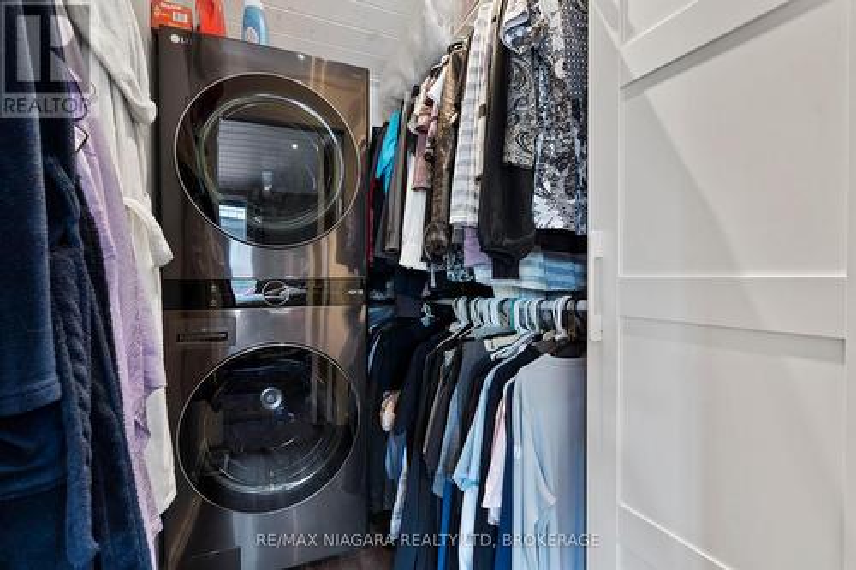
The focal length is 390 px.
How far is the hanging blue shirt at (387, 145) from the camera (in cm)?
159.9
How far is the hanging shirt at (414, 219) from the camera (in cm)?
132.3
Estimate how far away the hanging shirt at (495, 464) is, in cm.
98.1
